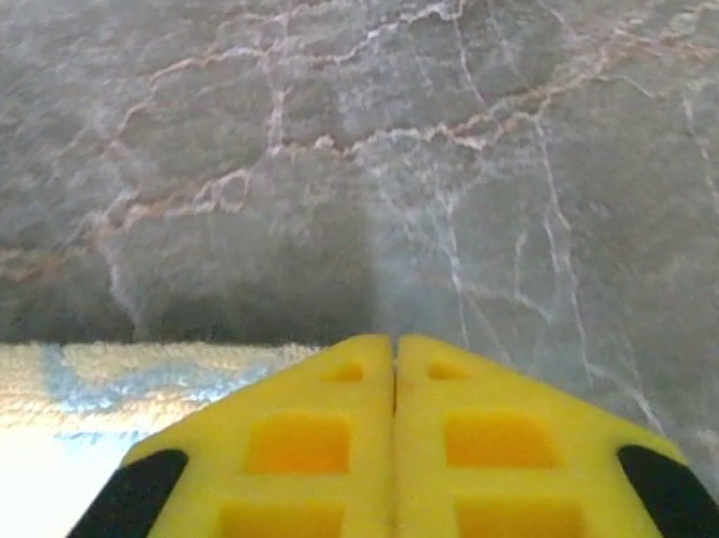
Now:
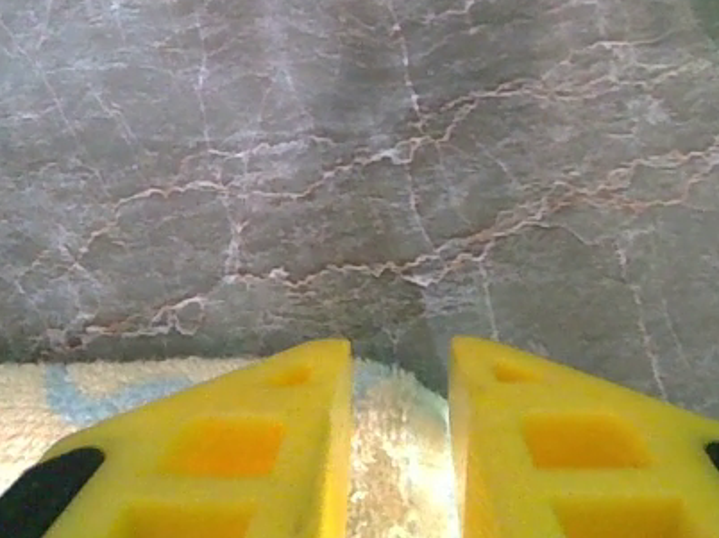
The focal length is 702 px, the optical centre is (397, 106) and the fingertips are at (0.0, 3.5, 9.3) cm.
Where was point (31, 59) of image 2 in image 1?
out of view
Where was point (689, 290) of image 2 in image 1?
out of view
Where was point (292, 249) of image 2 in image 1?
[338, 115]
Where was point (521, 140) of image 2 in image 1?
out of view
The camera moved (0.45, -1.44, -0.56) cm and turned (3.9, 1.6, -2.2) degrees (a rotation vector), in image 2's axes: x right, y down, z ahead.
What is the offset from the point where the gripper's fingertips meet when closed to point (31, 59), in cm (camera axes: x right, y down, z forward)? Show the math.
Same point in image 1: out of view, so can't triangulate
Depth: about 11.0 cm
Right of the camera = (x - centre x) * depth / focal length = (31 - 397) * 11.0 / 702 = -5.7 cm
Down from the camera = (y - centre y) * depth / focal length = (59 - 106) * 11.0 / 702 = -0.7 cm
From the fingertips = (right, down, depth) - fingertips = (-5.7, -0.7, 11.0) - (0.0, 3.5, 9.3) = (-5.7, -4.2, 1.7) cm
Between the fingers? no
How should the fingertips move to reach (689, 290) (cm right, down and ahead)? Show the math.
Same point in image 1: out of view, so can't triangulate
Depth: about 10.7 cm
Right of the camera = (x - centre x) * depth / focal length = (689 - 397) * 10.7 / 702 = 4.5 cm
Down from the camera = (y - centre y) * depth / focal length = (290 - 106) * 10.7 / 702 = 2.8 cm
From the fingertips = (right, down, depth) - fingertips = (4.5, 2.8, 10.7) - (0.0, 3.5, 9.3) = (4.5, -0.7, 1.4) cm
Between the fingers? no
